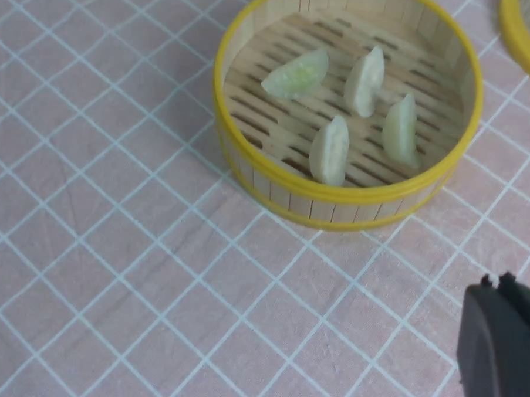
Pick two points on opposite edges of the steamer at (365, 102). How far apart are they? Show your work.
Physical size ≈ 21.3 cm
Opposite edges: (215, 102), (482, 102)
Apparent size = 482 - 215 = 267 px
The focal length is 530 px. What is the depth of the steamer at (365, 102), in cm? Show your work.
Depth = focal length · physical size / apparent size = 530 · 21.3 / 267 = 42.3 cm
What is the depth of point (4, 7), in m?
0.55
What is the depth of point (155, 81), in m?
0.51
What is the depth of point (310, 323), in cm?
41.6
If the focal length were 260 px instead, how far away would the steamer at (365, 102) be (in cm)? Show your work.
Depth = focal length · physical size / apparent size = 260 · 21.3 / 267 = 20.7 cm
